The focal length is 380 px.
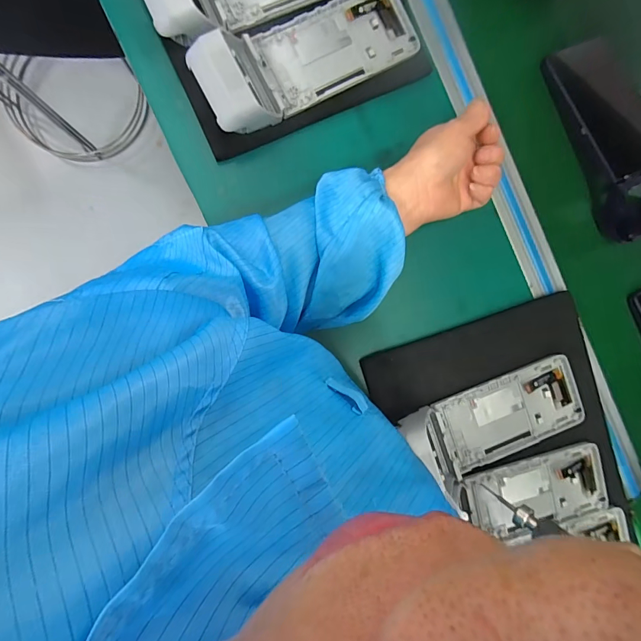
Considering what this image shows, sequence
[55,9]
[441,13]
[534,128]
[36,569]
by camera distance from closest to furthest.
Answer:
[36,569], [441,13], [534,128], [55,9]

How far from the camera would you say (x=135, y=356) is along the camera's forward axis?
0.189 m

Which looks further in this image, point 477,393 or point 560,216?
point 560,216

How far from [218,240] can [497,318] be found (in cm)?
32.8

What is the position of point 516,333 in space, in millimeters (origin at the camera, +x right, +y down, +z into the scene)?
(224, 14, 445)

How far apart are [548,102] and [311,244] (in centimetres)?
34.7

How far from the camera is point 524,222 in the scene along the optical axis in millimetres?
439

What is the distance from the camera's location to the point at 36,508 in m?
0.116

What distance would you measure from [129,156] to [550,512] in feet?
3.905

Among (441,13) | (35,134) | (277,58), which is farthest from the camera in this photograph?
(35,134)

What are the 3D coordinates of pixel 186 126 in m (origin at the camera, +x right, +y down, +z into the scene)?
(-0.137, -0.197, 0.374)

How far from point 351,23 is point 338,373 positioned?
353 mm

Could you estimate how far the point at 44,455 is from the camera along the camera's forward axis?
12.1 cm

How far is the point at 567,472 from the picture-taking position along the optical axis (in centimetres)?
44.2

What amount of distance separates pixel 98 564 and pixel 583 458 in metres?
0.495

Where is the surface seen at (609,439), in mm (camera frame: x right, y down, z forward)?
(334, 137, 458)

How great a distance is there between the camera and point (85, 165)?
39.17 inches

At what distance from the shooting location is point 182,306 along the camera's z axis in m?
0.225

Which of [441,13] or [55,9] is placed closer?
[441,13]

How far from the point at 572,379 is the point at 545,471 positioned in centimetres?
10.7

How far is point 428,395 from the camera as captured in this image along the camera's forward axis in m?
0.421

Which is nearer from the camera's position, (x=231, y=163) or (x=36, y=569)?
(x=36, y=569)

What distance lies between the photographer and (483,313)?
443 millimetres
